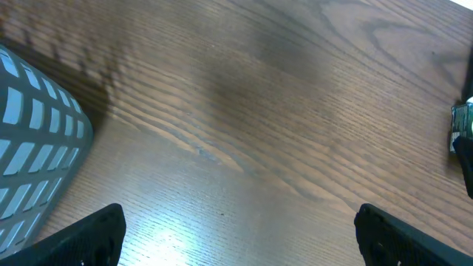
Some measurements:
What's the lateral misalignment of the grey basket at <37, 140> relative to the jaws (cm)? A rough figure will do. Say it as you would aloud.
Fifteen centimetres left.
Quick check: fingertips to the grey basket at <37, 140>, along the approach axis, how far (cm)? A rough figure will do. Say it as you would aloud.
Eight centimetres.
